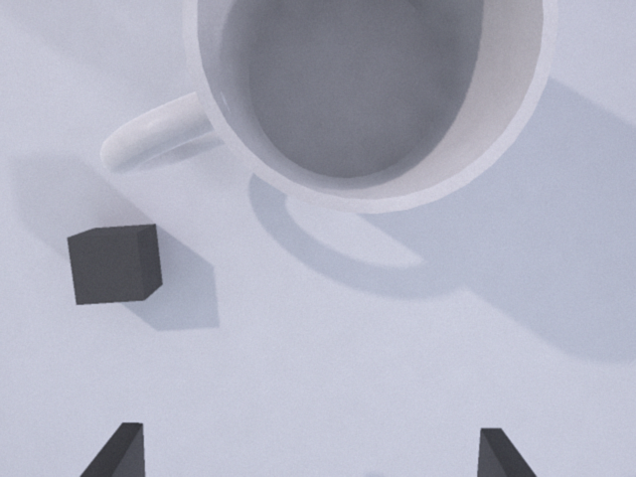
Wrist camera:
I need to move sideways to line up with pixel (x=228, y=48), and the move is 0.02 m left.
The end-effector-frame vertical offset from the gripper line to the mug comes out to 0.10 m up.
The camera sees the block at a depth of 0.19 m.
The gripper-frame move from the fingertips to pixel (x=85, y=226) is 0.09 m left, 0.05 m up and 0.07 m forward.
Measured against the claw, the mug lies right.
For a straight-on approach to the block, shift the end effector 0.07 m left and 0.04 m up.
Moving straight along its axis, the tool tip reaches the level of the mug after 0.07 m.
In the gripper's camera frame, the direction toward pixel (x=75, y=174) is up.
